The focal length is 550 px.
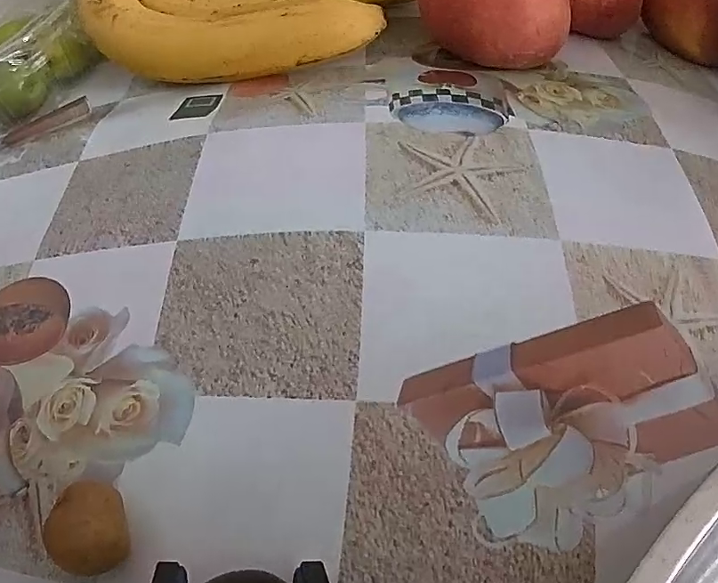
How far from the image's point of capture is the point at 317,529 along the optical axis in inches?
5.00

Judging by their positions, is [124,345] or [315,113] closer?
[124,345]

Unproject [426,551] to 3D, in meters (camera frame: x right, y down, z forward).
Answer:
(0.019, 0.061, 0.122)

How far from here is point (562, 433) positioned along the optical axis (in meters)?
0.14

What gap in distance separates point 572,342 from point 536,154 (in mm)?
85

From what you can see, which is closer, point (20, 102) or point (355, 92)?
point (355, 92)

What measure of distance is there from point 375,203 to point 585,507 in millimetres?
119

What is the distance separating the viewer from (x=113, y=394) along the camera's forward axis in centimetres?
15.6

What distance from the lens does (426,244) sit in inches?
7.05

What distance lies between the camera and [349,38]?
0.790 feet

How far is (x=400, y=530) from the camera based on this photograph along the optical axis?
12.6cm

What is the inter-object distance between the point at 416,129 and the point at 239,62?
93mm

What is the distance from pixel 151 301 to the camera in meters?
0.18

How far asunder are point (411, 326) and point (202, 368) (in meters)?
0.06

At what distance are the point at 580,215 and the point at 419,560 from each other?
0.13 m

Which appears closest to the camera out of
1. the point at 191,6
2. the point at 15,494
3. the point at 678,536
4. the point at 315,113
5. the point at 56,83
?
the point at 678,536

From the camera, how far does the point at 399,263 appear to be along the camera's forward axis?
0.574 ft

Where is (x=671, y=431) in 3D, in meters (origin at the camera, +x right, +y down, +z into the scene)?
(0.092, 0.032, 0.136)

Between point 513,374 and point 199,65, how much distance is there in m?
0.20

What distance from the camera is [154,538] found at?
0.13m

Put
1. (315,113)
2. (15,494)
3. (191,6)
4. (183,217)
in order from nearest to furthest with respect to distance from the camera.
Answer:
(15,494) < (183,217) < (315,113) < (191,6)

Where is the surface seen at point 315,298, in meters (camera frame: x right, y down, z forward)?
(-0.013, 0.002, 0.170)

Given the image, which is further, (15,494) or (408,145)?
(408,145)
